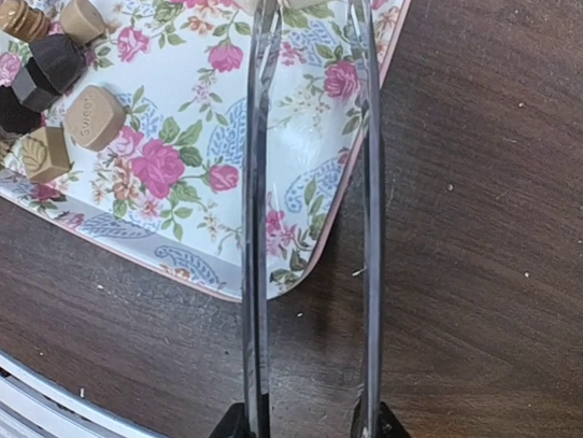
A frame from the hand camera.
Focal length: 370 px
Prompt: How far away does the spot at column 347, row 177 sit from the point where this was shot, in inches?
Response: Roughly 5.6 in from the viewpoint.

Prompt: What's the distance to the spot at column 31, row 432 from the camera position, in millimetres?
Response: Looks like 171 mm.

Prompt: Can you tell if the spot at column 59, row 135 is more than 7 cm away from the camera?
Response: yes

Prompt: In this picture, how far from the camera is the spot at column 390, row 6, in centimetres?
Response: 13.6 cm, roughly.

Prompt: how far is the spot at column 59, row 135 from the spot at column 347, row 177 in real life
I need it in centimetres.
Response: About 13.9 cm, straight-line.

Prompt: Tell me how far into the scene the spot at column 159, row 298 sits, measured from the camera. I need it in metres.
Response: That's 0.163 m.

